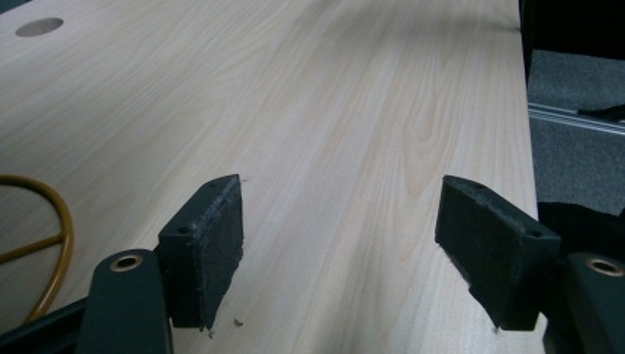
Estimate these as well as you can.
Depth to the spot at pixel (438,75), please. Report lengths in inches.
around 11.0 inches

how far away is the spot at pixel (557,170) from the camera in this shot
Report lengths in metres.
around 1.058 metres

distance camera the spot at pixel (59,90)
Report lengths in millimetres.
around 285 millimetres

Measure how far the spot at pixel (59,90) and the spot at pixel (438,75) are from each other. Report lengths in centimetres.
around 33.7 centimetres

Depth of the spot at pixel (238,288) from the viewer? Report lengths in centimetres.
around 16.2 centimetres

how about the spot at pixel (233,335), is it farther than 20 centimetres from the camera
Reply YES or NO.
NO

